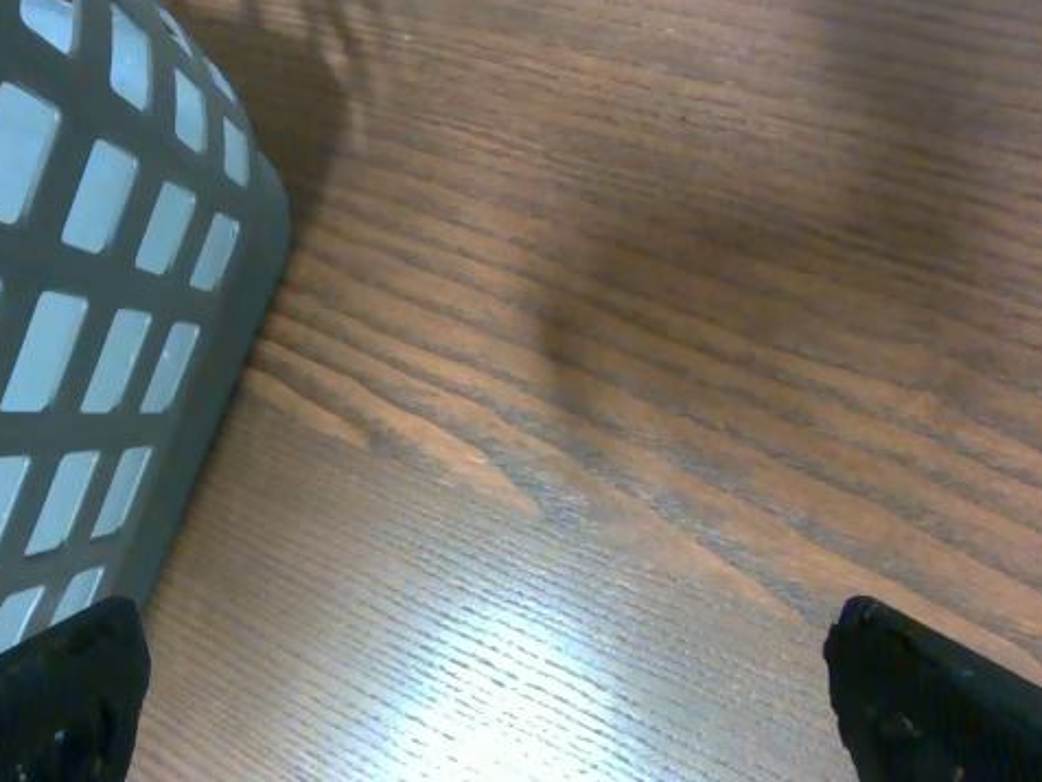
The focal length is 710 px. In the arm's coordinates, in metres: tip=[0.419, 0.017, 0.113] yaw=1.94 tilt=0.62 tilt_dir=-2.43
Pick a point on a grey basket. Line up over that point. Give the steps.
Grey basket: at (33, 215)
Spot straight below the gripper: (565, 552)
Gap right in the picture ≈ -0.080 m
Gap up in the picture ≈ 0.067 m
Picture right, in the arm's axes = (cos(yaw), sin(yaw)) = (cos(1.94), sin(1.94)) = (-0.361, 0.933)
Picture up, in the arm's axes = (-sin(yaw), cos(yaw)) = (-0.933, -0.361)
Move = gap right · picture right + gap up · picture up = -0.080 · (-0.361, 0.933) + 0.067 · (-0.933, -0.361) = (-0.034, -0.099) m
Goal = tip + move = (0.419, 0.017) + (-0.034, -0.099) = (0.385, -0.082) m
Distance to move = √((-0.034)² + (-0.099)²) = 0.105 m
Lined up already (within 0.02 m)? 0.105 ≥ 0.02, so no
